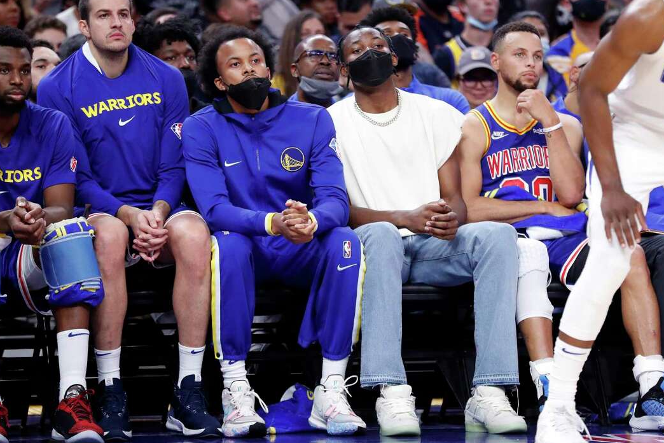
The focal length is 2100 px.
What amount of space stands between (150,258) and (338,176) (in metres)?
1.02

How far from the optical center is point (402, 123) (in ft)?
33.4

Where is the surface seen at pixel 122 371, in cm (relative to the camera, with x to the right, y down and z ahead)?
(-98, 70, 981)

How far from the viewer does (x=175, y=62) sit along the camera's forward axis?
11.6 m

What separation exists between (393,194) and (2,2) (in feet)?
13.8

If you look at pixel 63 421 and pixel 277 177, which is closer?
pixel 63 421

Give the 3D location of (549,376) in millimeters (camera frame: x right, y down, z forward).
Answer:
(857, 611, 8279)

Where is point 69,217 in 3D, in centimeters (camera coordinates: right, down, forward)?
(-113, -2, 900)

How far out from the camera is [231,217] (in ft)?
29.8

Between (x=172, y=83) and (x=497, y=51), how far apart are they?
5.86 ft

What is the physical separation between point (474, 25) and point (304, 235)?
6757mm

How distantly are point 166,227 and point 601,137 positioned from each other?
9.14 feet

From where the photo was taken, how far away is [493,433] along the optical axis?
857 cm

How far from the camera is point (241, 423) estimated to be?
8.51m

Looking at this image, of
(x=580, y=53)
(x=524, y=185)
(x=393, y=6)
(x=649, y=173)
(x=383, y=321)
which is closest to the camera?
(x=649, y=173)

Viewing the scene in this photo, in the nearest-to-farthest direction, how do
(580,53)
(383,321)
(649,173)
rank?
(649,173) < (383,321) < (580,53)

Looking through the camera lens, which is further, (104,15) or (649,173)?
(104,15)

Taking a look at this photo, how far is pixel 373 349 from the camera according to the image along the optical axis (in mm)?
8721

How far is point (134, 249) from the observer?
9246mm

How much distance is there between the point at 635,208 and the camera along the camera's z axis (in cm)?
672

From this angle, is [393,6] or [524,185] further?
[393,6]

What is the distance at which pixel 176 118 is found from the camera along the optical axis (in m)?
10.1

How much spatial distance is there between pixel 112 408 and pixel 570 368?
7.37 ft
